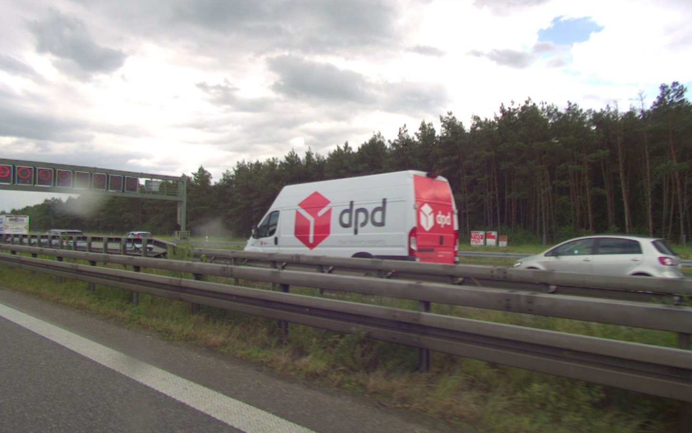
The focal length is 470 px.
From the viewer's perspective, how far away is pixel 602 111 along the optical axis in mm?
49935

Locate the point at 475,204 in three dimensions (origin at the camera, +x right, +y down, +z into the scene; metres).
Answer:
(2.47, -0.23, 9.04)

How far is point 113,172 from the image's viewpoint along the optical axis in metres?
55.0

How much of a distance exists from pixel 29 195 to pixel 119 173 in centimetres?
963

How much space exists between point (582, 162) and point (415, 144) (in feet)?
57.8

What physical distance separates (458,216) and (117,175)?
5486cm

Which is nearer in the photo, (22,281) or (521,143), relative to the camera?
(22,281)

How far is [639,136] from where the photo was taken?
45.2 meters

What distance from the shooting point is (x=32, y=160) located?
48940 mm

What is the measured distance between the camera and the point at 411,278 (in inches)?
301

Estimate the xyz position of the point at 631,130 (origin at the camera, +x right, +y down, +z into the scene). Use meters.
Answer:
(27.04, -7.90, 45.21)

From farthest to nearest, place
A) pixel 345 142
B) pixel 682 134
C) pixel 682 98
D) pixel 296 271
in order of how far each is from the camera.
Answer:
pixel 345 142 > pixel 682 134 > pixel 682 98 > pixel 296 271

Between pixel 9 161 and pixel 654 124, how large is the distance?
5965 cm

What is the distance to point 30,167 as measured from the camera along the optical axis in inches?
1921

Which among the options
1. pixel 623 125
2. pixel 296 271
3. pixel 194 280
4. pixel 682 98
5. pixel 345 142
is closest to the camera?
pixel 296 271

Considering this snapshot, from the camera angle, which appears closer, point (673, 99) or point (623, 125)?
point (673, 99)

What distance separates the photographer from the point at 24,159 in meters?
48.7

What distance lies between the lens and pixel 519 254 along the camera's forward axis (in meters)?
8.41

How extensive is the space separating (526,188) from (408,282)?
2816mm

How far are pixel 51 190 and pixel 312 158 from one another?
34.3m

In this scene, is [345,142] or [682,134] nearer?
[682,134]

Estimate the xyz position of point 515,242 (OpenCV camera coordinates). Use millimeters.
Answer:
(3023, 446, 8446)

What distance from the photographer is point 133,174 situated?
186 feet
